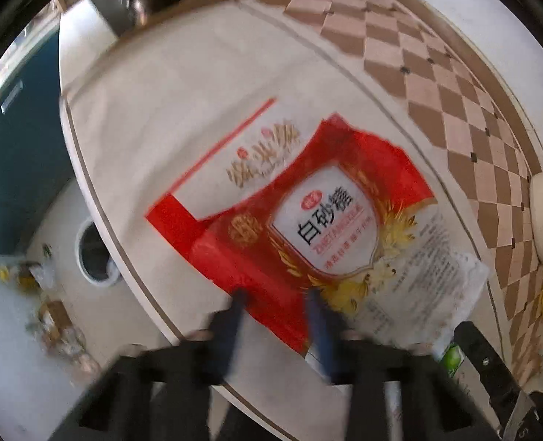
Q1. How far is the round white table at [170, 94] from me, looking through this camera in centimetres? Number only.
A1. 14.6

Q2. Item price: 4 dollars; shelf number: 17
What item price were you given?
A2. 4 dollars

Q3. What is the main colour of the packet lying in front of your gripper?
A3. The packet is mostly red.

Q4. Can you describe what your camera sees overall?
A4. You are looking down at a crumpled, partly clear packet with printed writing, lying on a pale tabletop. Your dark gripper fingers show blurred at the bottom of the view, and a black cylindrical object is at the lower right. A checkered pattern is visible at the upper right, and the floor can be seen on the left.

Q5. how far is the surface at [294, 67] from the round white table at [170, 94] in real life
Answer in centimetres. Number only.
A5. 10.8

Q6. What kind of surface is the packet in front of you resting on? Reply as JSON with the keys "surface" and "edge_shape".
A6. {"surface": "pale tabletop", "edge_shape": "curved"}

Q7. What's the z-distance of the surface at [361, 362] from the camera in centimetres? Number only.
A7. 5.9

